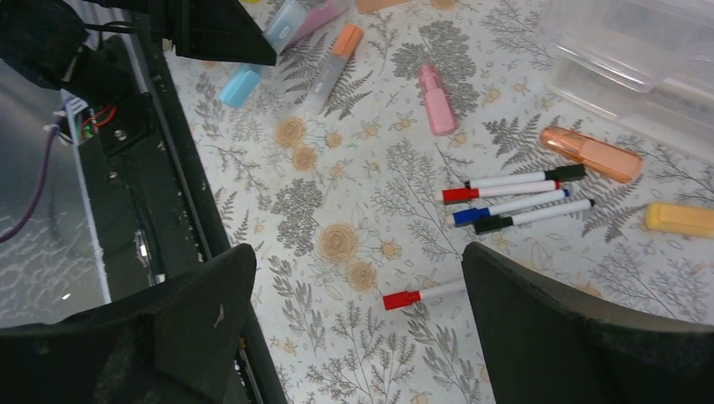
**Seen from the camera, does reaching the yellow highlighter near (688, 220) from its right put the hand between the pink highlighter near (439, 113) and the yellow highlighter near (688, 220)?**
no

**If this photo were mirrored top-to-bottom, would the purple highlighter near (323, 17) appear on the right or left of the pink highlighter near (439, 113)?**
left

**To centre the yellow highlighter near (688, 220) by extending the frame, which side should I extend, left or right?**
right

**Plotting raw top-origin pixel (x, y) centers on a standard y-up chart, which point sits nearer the chart's top, the purple highlighter near (323, 17) or the red-capped marker near (460, 195)?**
the red-capped marker

**Would pushing the red-capped marker near (460, 195) toward the purple highlighter near (323, 17) send it rightward in this image?**
no

